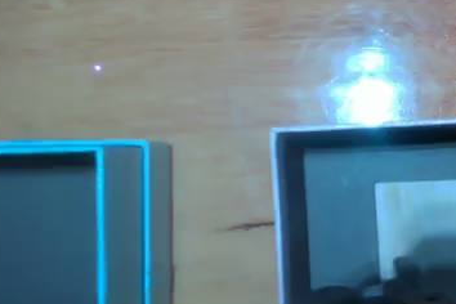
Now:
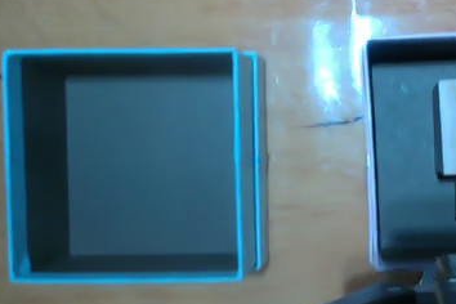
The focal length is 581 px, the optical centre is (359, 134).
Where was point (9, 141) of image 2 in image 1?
out of view
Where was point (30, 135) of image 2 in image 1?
out of view
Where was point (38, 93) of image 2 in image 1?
out of view
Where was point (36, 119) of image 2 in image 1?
out of view
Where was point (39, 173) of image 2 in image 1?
out of view
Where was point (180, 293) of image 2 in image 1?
out of view
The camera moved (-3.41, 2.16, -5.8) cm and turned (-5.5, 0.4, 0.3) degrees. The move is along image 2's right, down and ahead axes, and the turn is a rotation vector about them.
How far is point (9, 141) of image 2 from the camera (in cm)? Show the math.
Same point in image 1: out of view, so can't triangulate
Estimated depth ≈ 36.2 cm
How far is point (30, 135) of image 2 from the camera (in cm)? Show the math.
Same point in image 1: out of view, so can't triangulate
Estimated depth ≈ 38.5 cm
